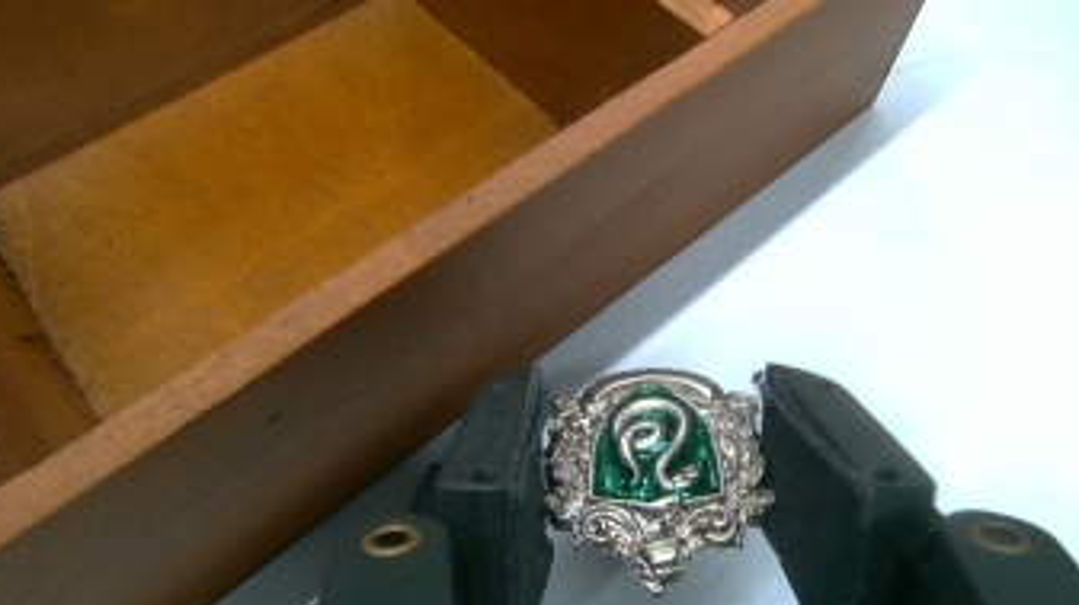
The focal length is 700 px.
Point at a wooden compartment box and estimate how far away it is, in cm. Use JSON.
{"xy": [385, 321], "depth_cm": 9.8}
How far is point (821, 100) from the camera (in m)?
0.15
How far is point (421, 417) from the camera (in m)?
0.13
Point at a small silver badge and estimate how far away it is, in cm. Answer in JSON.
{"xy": [657, 465], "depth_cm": 8.7}
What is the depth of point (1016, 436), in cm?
13.9
